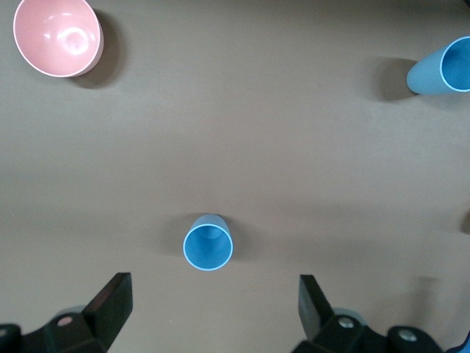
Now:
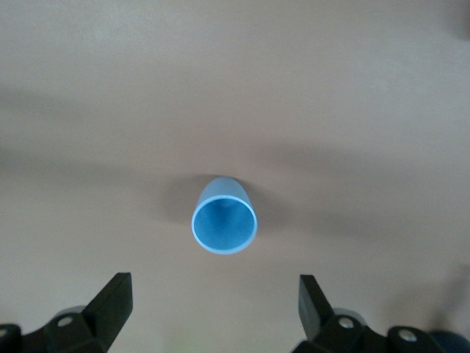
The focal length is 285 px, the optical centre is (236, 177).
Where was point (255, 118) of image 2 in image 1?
[229, 167]
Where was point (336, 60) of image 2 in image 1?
[284, 122]
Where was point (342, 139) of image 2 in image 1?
[298, 178]
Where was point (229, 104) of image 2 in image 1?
[209, 158]
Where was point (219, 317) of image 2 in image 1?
[216, 341]
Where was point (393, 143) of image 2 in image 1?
[338, 178]
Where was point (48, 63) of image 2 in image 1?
[78, 139]
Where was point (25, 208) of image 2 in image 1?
[54, 250]
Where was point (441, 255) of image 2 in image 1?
[399, 269]
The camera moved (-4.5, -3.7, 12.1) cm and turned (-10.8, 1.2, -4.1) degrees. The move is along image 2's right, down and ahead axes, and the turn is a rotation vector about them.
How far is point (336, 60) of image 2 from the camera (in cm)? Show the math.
Match in image 1: (284, 122)
Lens distortion: small
Corrected for the turn = (284, 122) rotated by (10.8, -1.2, 4.1) degrees = (286, 67)
Parallax in x = 286 - 336 = -50 px
Pixels from centre = 286 - 236 = 50 px
Depth = (focal length * move right - pixels from centre * move ahead) / parallax = (285 * (-4.5) - 50 * 12.1) / (-50) = (-1282.5 - 605) / (-50) = -1887.5 / (-50) = 37.8 cm
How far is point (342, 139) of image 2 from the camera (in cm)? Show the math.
Match in image 1: (298, 178)
Lens distortion: small
Corrected for the turn = (298, 178) rotated by (10.8, -1.2, 4.1) degrees = (294, 128)
Parallax in x = 294 - 342 = -48 px
Pixels from centre = 294 - 236 = 58 px
Depth = (focal length * move right - pixels from centre * move ahead) / parallax = (285 * (-4.5) - 58 * 12.1) / (-48) = (-1282.5 - 701.8) / (-48) = -1984.3 / (-48) = 41.3 cm
